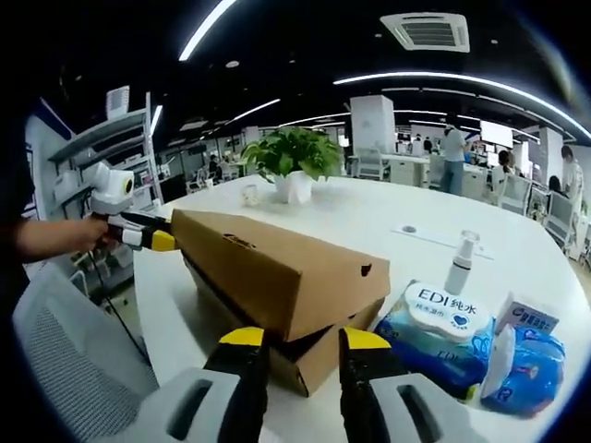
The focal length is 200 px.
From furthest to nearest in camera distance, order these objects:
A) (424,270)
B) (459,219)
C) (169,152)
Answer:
(169,152) > (459,219) > (424,270)

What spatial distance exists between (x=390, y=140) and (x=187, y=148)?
6.112m

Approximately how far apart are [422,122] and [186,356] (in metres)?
7.014

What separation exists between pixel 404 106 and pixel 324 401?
646.1cm

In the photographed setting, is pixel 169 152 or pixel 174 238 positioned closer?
pixel 174 238

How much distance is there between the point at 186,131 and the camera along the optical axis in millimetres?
4749

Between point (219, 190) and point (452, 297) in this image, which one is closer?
point (452, 297)

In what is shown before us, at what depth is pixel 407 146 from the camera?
4.219 meters

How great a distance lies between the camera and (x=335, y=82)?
330.1cm

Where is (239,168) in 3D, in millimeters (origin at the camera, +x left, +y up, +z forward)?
(1735, 1840, 4721)

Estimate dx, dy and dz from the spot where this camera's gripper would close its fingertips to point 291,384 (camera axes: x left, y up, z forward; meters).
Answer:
(0.025, -0.092, 0.029)

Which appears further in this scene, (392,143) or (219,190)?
(392,143)

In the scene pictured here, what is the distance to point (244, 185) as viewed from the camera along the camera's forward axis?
1.317 metres

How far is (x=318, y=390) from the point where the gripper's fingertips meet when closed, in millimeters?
109

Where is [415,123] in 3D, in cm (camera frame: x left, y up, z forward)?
(-351.9, 369.5, 475.2)

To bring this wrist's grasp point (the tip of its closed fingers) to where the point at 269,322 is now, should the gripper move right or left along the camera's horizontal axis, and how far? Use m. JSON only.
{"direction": "left", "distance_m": 0.031}

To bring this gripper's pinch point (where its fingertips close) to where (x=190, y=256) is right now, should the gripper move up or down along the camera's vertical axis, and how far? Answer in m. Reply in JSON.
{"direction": "up", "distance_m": 0.035}

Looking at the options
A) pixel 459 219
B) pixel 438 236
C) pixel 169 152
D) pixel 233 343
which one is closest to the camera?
pixel 233 343

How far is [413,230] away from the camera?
463mm

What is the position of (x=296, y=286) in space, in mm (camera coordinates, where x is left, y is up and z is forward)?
(4, -23, 89)

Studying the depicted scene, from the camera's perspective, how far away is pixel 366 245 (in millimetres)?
423

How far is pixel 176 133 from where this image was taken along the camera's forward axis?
181.27 inches

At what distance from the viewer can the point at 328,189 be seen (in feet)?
3.009

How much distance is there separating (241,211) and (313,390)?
677 millimetres

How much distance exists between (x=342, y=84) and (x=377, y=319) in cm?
506.5

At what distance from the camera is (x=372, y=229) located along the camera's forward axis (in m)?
0.488

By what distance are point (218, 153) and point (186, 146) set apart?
1.205 m
